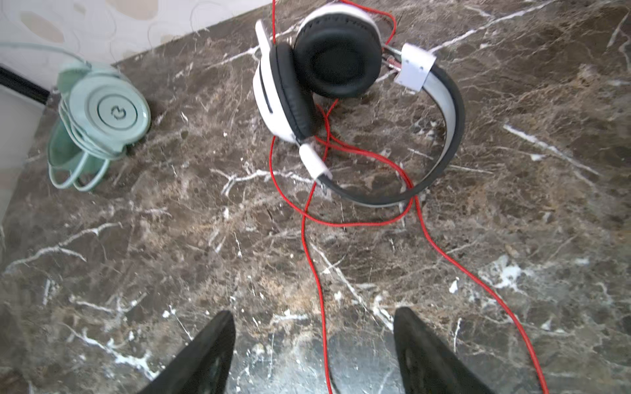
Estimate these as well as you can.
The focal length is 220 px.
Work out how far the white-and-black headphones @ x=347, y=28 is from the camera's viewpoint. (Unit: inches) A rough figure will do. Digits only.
8
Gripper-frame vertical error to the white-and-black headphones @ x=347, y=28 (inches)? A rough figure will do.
5 up
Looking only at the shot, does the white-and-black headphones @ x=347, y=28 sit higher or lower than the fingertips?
higher
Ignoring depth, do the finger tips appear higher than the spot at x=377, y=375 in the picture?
yes
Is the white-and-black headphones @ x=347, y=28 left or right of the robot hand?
right
